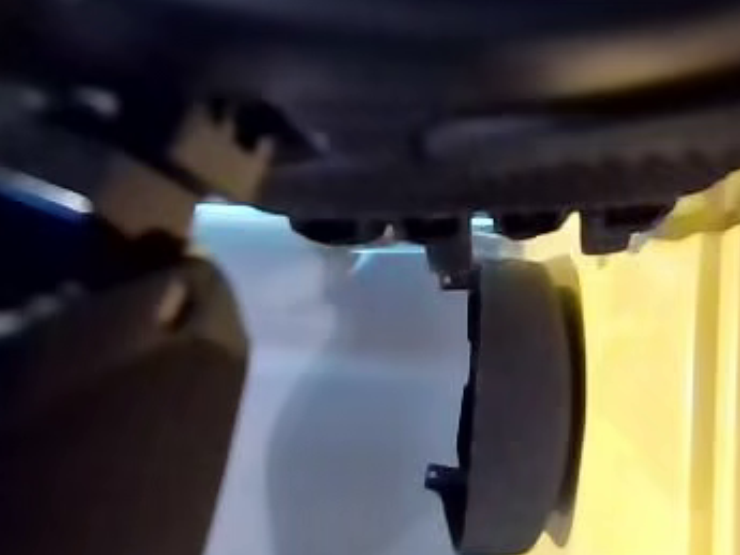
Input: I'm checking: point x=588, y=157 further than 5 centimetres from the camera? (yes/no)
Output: Yes.
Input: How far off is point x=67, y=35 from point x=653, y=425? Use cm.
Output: 14.1 centimetres.
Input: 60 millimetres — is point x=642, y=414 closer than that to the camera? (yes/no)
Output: No.
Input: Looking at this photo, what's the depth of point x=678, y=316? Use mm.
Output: 134 millimetres.
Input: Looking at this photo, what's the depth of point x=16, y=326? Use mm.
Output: 48 millimetres.
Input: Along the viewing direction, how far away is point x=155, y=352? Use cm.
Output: 6.1 centimetres.
